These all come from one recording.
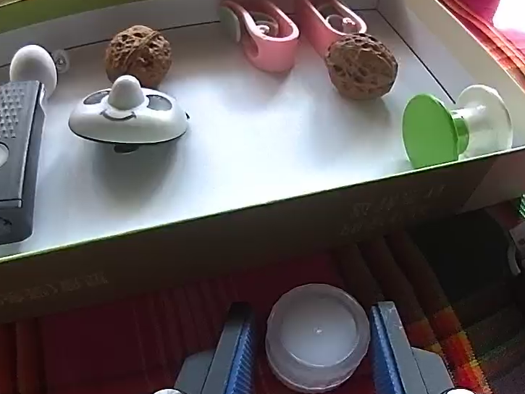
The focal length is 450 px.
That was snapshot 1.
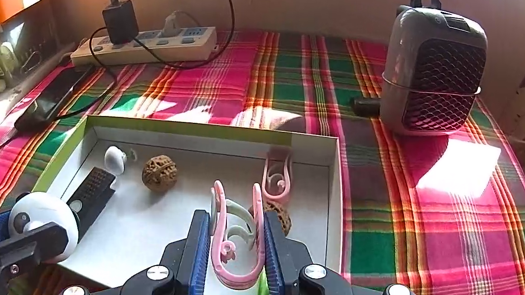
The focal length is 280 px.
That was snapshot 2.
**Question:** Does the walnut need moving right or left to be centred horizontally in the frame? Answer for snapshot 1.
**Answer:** left

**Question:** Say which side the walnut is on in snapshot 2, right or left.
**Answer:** left

